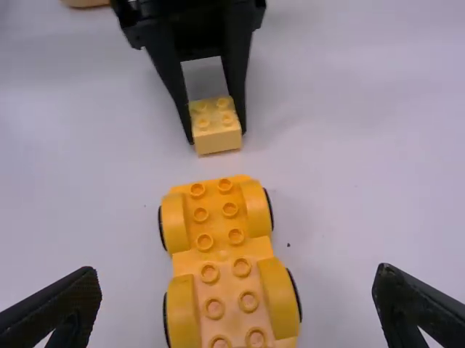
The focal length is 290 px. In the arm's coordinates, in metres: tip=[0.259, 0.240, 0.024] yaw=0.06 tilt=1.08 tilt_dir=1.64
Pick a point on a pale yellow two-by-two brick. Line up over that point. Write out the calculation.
Pale yellow two-by-two brick: pixel (218, 141)
Going straight down, the gripper lands at: (237, 307)
Error right in the image ≈ -0.013 m
Error up in the image ≈ 0.108 m
Image right, in the arm's axes = (cos(yaw), sin(yaw)) = (cos(0.06), sin(0.06)) = (0.998, 0.060)
Image up, in the arm's axes = (-sin(yaw), cos(yaw)) = (-0.060, 0.998)
Move = error right · image right + error up · image up = -0.013 · (0.998, 0.060) + 0.108 · (-0.060, 0.998) = (-0.019, 0.107) m
Target = tip + move = (0.259, 0.240) + (-0.019, 0.107) = (0.240, 0.347) m
Length of the move = √((-0.019)² + 0.107²) = 0.109 m
Already lined up (within 0.02 m)? 0.109 ≥ 0.02, so no
